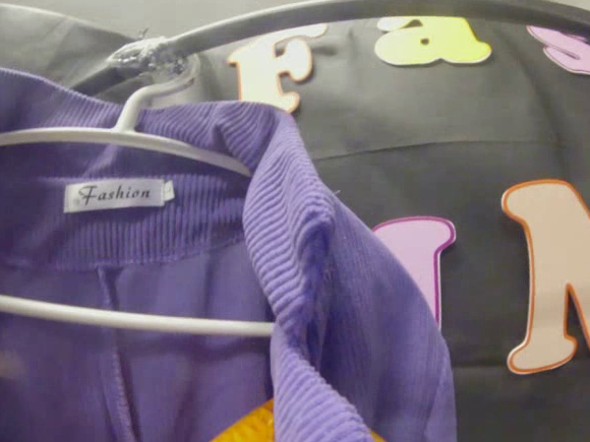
Input: Is the distance from the camera to the spot at pixel (x=231, y=302) smaller than the distance from the camera to the spot at pixel (x=438, y=140)? Reply YES or NO.
Output: YES
Input: the camera and the spot at pixel (x=34, y=131) more than 5.4cm apart? Reply YES or NO.
Output: YES
Input: From the camera, how far is the spot at pixel (x=44, y=253)? Reply in plain English.
Output: From where the picture was taken, the spot at pixel (x=44, y=253) is about 12.6cm away.
